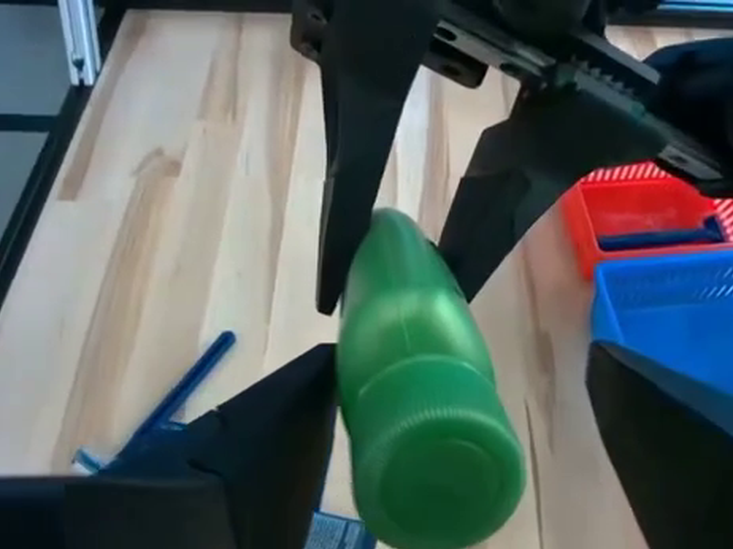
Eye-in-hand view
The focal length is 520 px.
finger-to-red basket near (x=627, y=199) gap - 361 mm.
